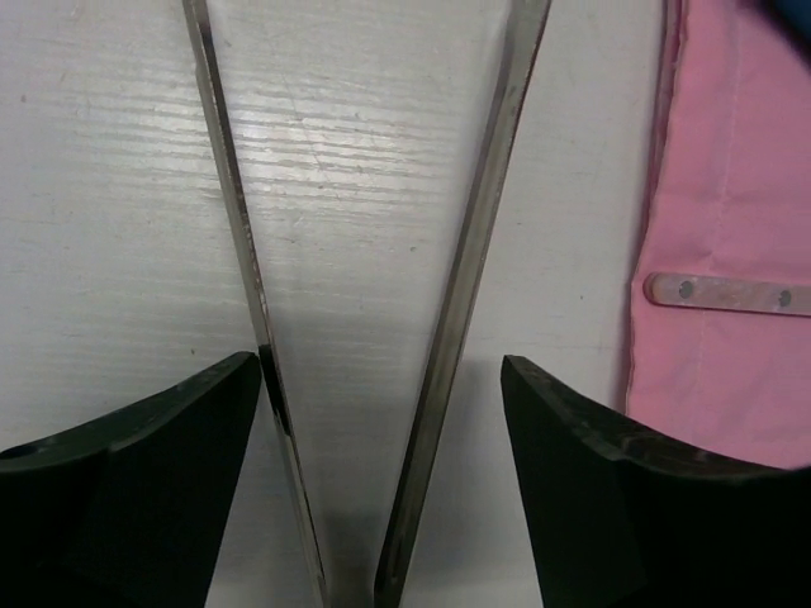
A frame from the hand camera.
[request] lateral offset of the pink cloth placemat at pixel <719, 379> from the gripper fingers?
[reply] right 13.1 centimetres
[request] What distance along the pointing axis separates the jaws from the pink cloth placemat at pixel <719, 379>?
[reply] about 1.9 centimetres
